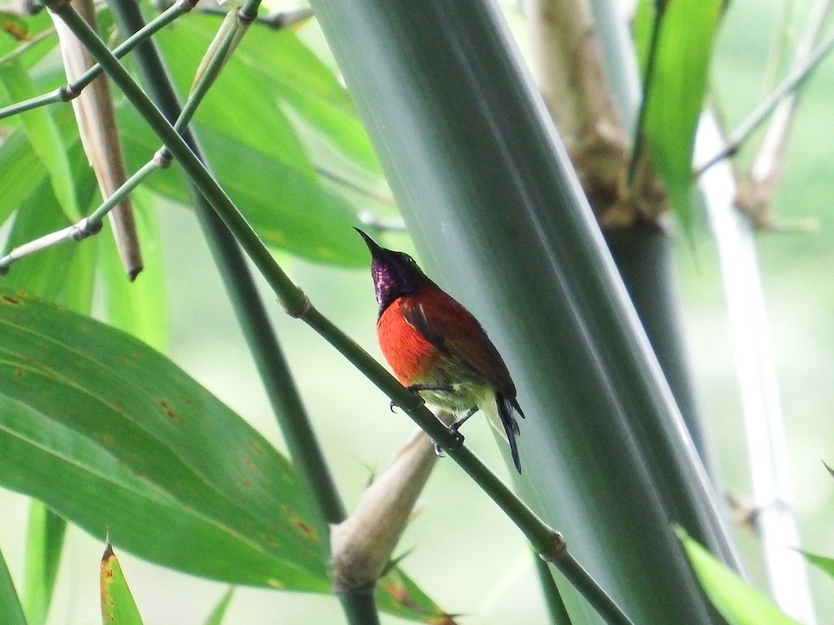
Question: Looking at the small sunbird, how wide is it in inches?
Answer: 1.2 in

Question: Compute the real length of the small sunbird. (Unit: inches)
Answer: 3.6 in

